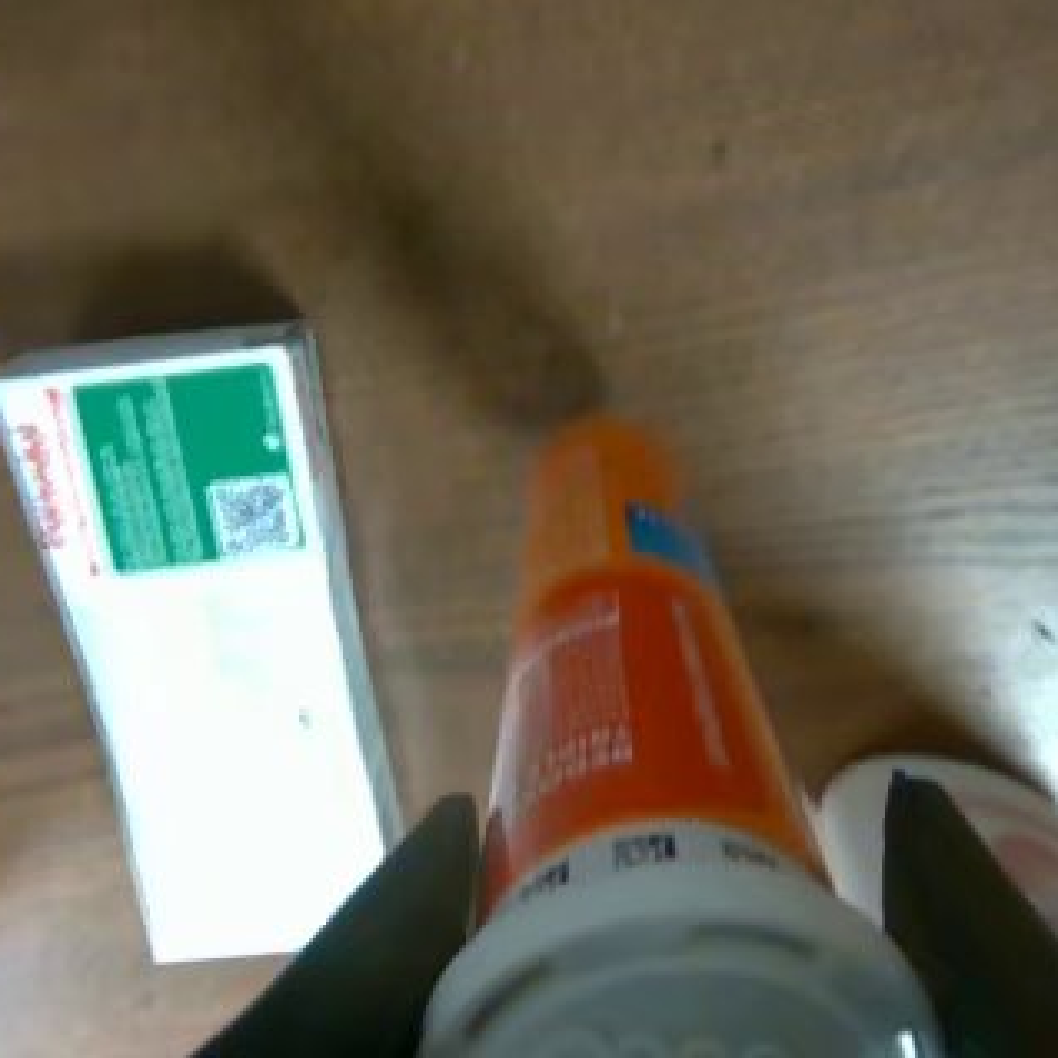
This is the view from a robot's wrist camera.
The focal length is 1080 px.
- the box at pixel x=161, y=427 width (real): 50 mm.
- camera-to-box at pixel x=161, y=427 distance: 182 mm.
